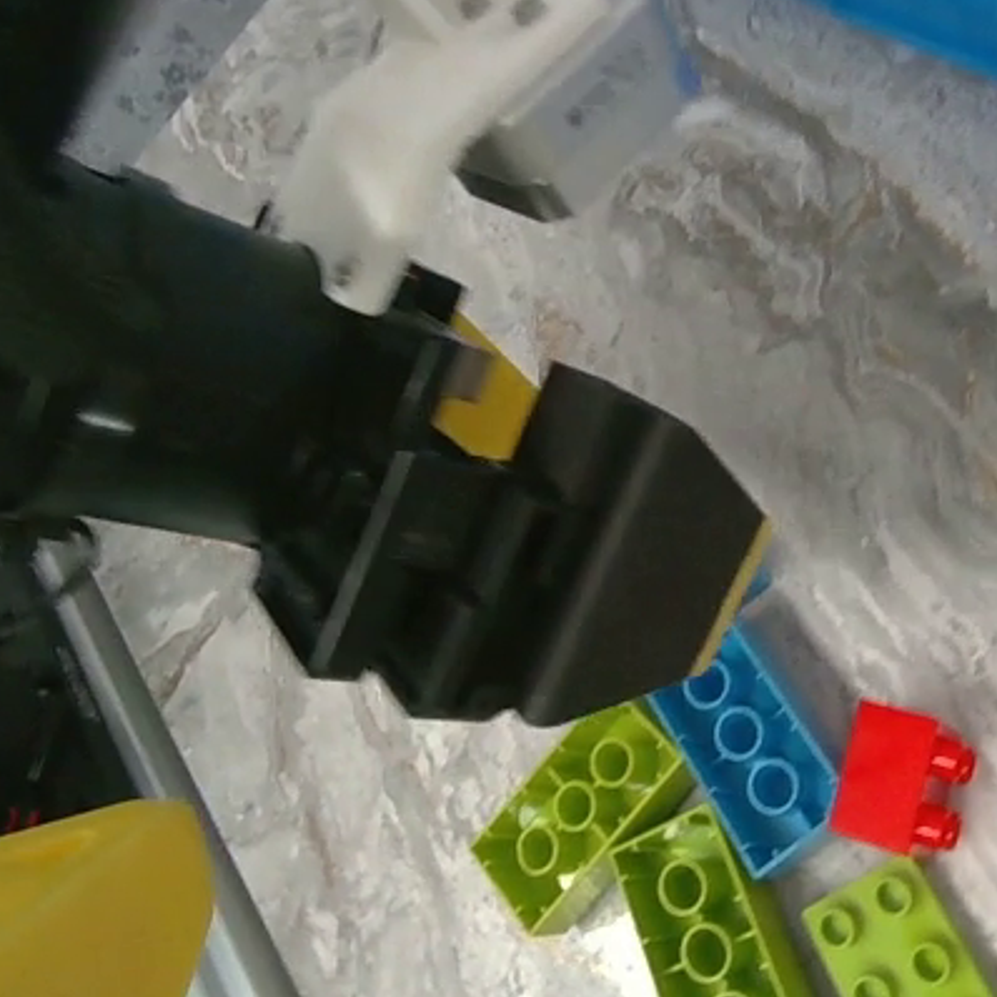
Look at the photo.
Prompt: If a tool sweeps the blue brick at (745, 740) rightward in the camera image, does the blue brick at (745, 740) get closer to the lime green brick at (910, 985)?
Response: yes

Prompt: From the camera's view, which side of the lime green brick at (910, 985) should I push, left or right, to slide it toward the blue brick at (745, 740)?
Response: right

